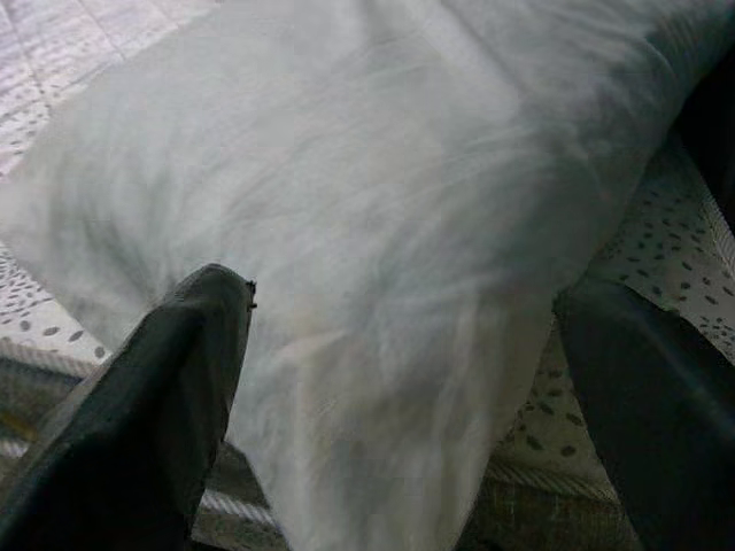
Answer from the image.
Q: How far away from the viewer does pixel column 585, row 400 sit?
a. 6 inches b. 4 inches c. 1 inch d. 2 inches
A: b
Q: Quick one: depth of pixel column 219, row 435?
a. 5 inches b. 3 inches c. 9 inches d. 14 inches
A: b
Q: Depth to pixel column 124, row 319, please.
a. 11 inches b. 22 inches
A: a
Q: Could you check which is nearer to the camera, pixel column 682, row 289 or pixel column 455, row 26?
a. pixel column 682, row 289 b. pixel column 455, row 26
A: b
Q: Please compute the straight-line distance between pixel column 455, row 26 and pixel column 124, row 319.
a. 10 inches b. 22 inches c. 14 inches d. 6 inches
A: a
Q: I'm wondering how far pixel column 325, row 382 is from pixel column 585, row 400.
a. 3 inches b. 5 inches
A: a
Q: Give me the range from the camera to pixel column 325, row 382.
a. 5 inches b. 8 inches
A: a
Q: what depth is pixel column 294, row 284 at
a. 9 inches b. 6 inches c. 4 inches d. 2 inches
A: b
